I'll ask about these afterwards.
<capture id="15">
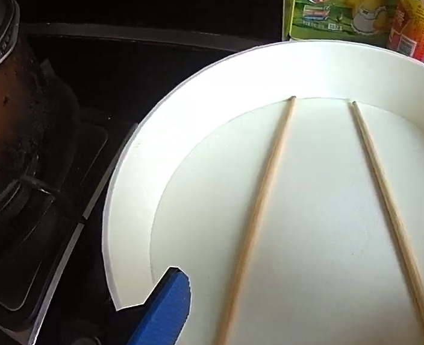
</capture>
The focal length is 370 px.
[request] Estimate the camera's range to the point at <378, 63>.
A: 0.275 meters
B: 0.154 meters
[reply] A
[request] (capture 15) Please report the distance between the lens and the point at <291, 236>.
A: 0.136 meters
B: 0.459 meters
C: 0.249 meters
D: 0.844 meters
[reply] C
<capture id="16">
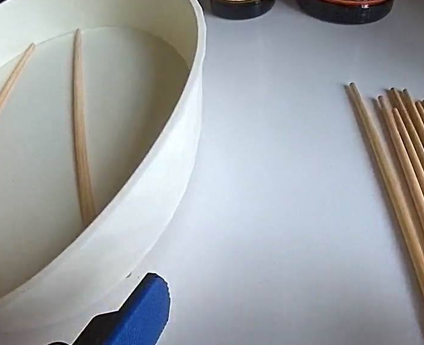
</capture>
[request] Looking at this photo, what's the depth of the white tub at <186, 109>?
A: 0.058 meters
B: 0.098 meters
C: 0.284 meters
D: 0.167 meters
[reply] D
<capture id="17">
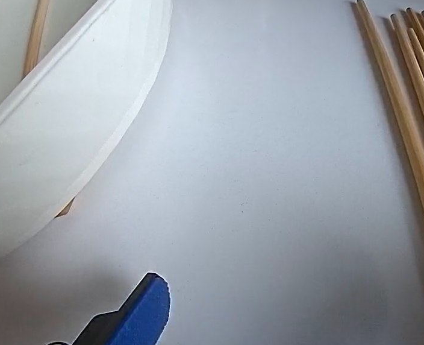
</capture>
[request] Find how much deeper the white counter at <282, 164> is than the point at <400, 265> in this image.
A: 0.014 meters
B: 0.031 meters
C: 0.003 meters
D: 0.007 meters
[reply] B
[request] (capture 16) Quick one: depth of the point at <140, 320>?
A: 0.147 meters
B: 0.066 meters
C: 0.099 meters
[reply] C
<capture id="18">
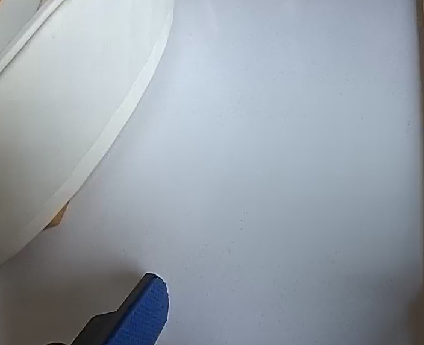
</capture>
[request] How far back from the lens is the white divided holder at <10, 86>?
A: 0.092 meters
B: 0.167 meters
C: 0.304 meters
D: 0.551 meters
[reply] A
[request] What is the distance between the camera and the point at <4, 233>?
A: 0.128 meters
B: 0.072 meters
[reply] A
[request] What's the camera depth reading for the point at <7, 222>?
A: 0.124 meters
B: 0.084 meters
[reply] A
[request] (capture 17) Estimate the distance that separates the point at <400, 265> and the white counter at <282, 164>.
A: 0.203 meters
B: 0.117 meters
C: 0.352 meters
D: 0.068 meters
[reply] D
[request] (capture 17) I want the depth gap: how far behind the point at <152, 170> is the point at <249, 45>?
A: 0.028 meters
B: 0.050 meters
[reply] A
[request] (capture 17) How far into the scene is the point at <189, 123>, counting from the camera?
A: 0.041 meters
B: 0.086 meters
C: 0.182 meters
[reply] C
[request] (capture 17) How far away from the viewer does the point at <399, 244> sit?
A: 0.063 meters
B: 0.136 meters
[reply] B
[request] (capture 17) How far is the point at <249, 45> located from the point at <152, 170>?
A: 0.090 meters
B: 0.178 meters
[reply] A
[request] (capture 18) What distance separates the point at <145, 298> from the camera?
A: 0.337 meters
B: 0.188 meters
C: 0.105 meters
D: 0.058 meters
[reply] C
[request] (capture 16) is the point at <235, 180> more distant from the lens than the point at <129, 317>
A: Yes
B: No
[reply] A
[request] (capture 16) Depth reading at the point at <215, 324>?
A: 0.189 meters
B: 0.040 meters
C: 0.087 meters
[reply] A
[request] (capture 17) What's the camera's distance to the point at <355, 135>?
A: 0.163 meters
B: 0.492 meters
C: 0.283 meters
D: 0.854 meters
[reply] A
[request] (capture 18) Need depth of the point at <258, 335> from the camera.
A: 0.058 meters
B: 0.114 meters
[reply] B
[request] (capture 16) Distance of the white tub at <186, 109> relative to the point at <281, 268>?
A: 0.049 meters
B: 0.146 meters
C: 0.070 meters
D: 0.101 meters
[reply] D
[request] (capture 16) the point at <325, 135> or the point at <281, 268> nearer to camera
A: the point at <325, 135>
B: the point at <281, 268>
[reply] B
